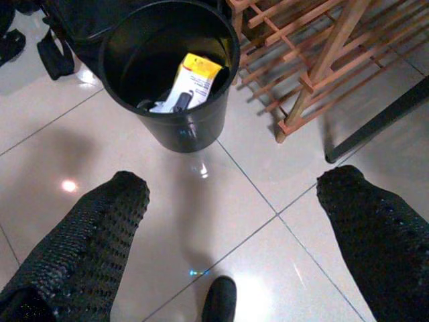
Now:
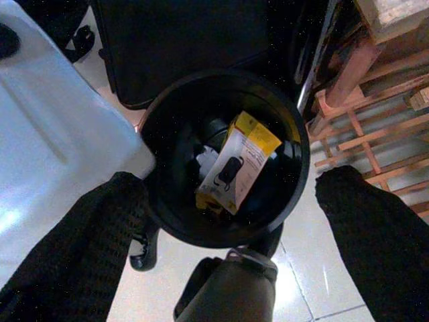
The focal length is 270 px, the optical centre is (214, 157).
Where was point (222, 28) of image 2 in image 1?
out of view
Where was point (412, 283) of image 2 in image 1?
on the gripper
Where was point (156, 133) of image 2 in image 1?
[115, 72]
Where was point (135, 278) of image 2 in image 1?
hidden
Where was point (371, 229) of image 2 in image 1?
on the gripper
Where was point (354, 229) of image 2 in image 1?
on the gripper
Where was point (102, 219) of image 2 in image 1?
on the gripper
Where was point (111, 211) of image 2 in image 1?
on the gripper
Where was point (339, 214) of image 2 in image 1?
on the gripper
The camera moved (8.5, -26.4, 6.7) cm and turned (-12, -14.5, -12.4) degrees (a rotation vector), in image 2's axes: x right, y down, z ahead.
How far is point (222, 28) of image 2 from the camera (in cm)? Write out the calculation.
Match in image 1: out of view, so can't triangulate
Depth ≈ 40.7 cm
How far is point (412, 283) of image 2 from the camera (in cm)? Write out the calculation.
Match in image 1: it moves with the camera, so can't triangulate
Depth ≈ 6.1 cm
